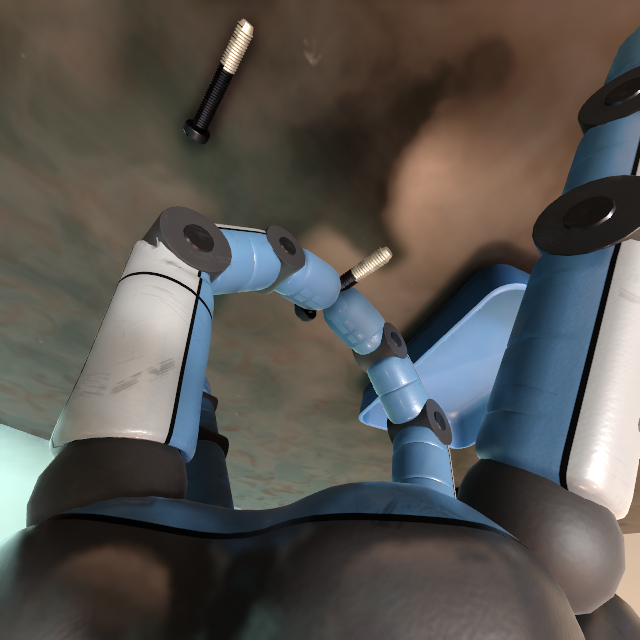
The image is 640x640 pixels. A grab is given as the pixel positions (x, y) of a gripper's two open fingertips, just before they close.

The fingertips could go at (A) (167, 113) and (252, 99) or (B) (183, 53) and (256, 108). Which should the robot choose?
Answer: B

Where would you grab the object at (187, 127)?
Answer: [[182, 54], [254, 110]]

